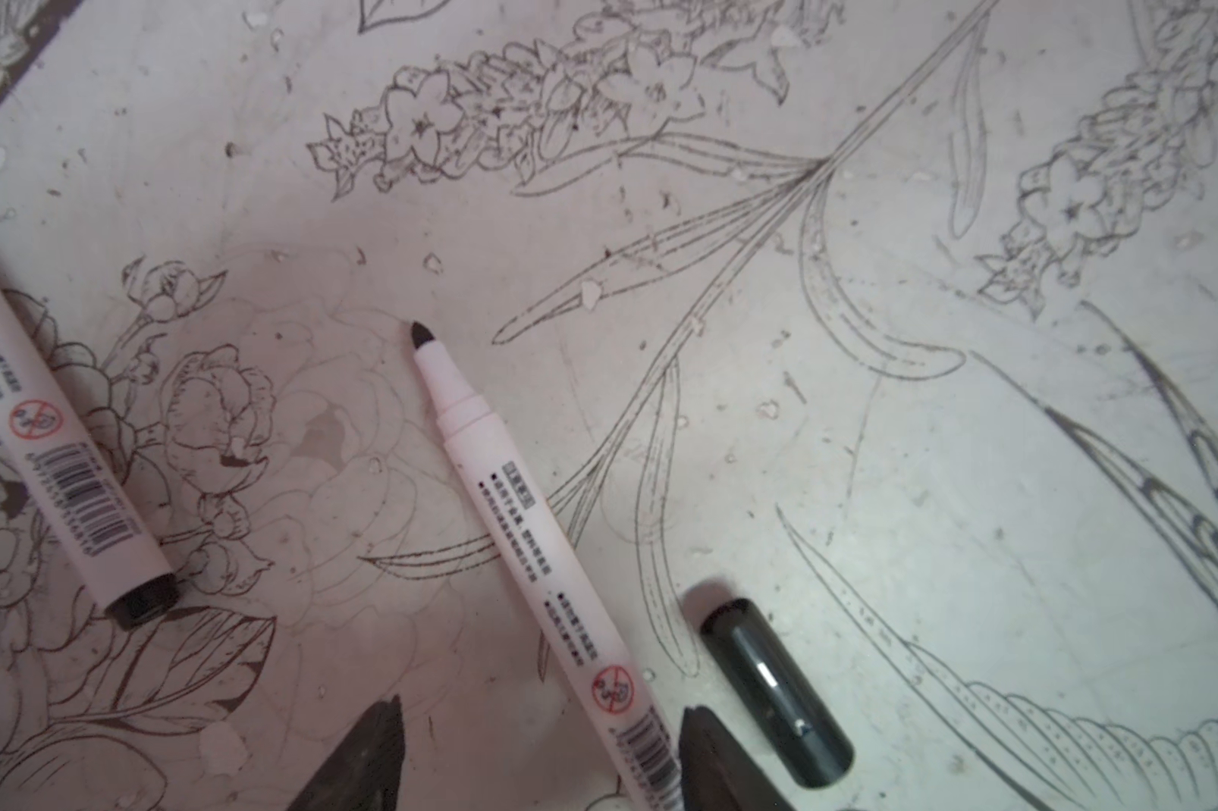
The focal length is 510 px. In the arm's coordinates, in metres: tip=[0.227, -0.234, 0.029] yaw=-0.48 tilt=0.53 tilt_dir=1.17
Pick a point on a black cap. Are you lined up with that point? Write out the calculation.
Black cap: at (150, 598)
Going straight down, the gripper lands at: (538, 691)
Offset right in the image ≈ -0.083 m
Offset up in the image ≈ 0.021 m
Image right, in the arm's axes = (cos(yaw), sin(yaw)) = (cos(-0.48), sin(-0.48)) = (0.887, -0.462)
Image up, in the arm's axes = (-sin(yaw), cos(yaw)) = (0.462, 0.887)
Move = offset right × image right + offset up × image up = -0.083 × (0.887, -0.462) + 0.021 × (0.462, 0.887) = (-0.064, 0.057) m
Goal = tip + move = (0.227, -0.234) + (-0.064, 0.057) = (0.163, -0.177) m
Distance to move = √((-0.064)² + 0.057²) = 0.086 m
Lined up (within 0.02 m)? 0.086 ≥ 0.02, so no
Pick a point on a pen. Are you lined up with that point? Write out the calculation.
Pen: at (534, 547)
Going straight down, the gripper lands at: (538, 691)
Offset right in the image ≈ -0.001 m
Offset up in the image ≈ 0.031 m
Image right, in the arm's axes = (cos(yaw), sin(yaw)) = (cos(-0.48), sin(-0.48)) = (0.887, -0.462)
Image up, in the arm's axes = (-sin(yaw), cos(yaw)) = (0.462, 0.887)
Move = offset right × image right + offset up × image up = -0.001 × (0.887, -0.462) + 0.031 × (0.462, 0.887) = (0.013, 0.028) m
Goal = tip + move = (0.227, -0.234) + (0.013, 0.028) = (0.240, -0.206) m
Distance to move = √(0.013² + 0.028²) = 0.031 m
Lined up (within 0.02 m)? 0.031 ≥ 0.02, so no
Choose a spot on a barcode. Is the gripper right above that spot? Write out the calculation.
Barcode: at (79, 484)
Going straight down, the gripper lands at: (538, 691)
Offset right in the image ≈ -0.097 m
Offset up in the image ≈ 0.044 m
Image right, in the arm's axes = (cos(yaw), sin(yaw)) = (cos(-0.48), sin(-0.48)) = (0.887, -0.462)
Image up, in the arm's axes = (-sin(yaw), cos(yaw)) = (0.462, 0.887)
Move = offset right × image right + offset up × image up = -0.097 × (0.887, -0.462) + 0.044 × (0.462, 0.887) = (-0.066, 0.084) m
Goal = tip + move = (0.227, -0.234) + (-0.066, 0.084) = (0.161, -0.150) m
Distance to move = √((-0.066)² + 0.084²) = 0.107 m
Lined up (within 0.02 m)? 0.107 ≥ 0.02, so no
